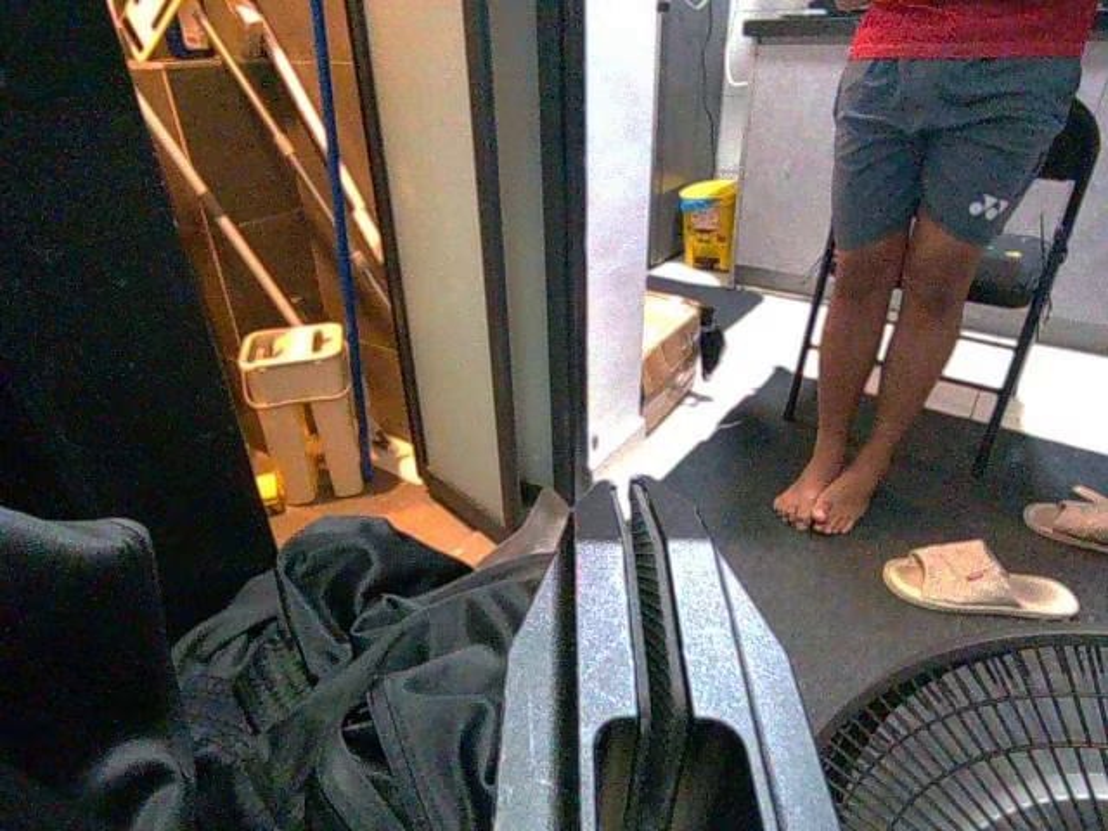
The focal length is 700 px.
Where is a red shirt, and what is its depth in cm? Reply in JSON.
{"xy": [897, 26], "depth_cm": 104.9}
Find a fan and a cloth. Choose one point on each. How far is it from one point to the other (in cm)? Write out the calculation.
Fan: pixel (982, 736), depth ≈ 34.7 cm
Cloth: pixel (947, 139), depth ≈ 107.2 cm
Gap in the image plane ≈ 70.9 cm
Depth gap = 107.2 - 34.7 = 72.5 cm
Total distance = √(gap in the image plane² + depth gap²) = √(70.9² + 72.5²) = 101.4 cm
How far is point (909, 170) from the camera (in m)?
1.133
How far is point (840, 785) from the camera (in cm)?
37.1
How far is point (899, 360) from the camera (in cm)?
124.8
